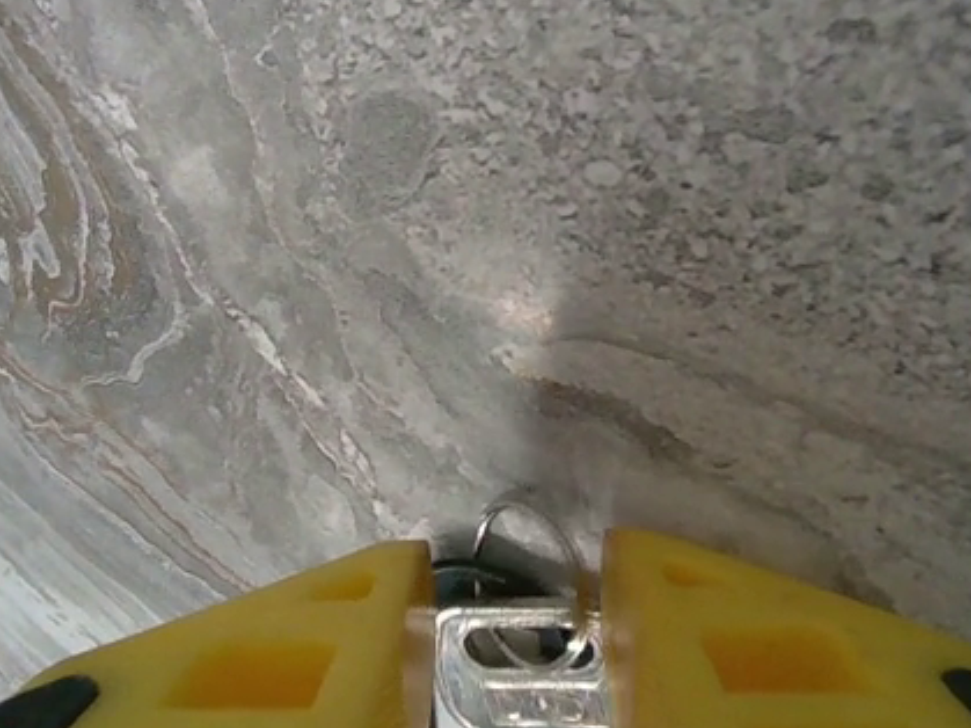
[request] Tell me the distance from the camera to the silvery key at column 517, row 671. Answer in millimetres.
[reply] about 102 millimeters
